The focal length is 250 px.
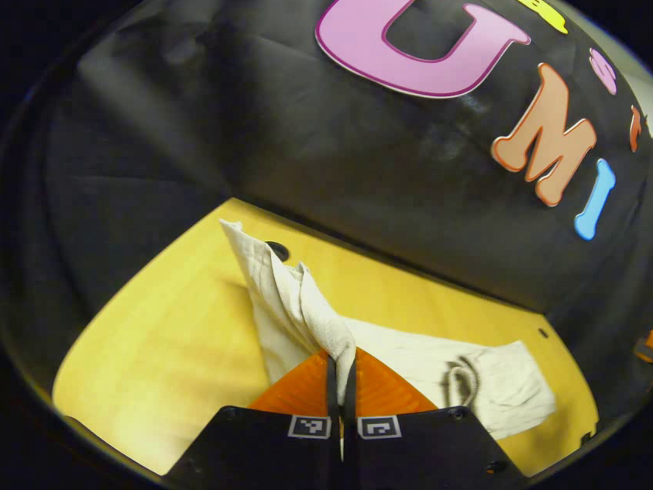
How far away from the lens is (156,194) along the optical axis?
383 millimetres

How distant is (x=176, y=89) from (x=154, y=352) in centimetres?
43.7

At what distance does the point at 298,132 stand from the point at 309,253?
25.4cm

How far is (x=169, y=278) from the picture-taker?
293 mm

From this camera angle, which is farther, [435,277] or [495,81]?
[435,277]

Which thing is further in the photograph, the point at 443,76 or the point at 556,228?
the point at 556,228

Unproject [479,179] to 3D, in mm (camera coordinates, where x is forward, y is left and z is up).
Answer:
(380, -281, 138)

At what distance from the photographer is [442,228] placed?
45.3 centimetres

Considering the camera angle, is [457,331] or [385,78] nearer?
[385,78]

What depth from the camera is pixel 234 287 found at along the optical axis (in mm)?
328

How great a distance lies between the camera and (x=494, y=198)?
39.9 centimetres

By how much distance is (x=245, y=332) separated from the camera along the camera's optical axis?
0.890ft

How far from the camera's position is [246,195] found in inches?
17.98

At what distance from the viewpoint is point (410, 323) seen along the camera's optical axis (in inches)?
16.31

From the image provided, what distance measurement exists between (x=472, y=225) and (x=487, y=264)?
142 mm

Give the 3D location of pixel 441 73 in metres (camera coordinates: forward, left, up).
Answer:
(0.270, -0.175, 0.310)

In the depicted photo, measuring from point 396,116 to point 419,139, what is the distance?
0.188ft

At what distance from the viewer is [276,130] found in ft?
1.178

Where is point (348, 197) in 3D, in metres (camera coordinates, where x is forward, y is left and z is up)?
(0.431, -0.038, 0.096)

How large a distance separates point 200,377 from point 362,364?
189mm

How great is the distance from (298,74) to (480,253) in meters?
0.542
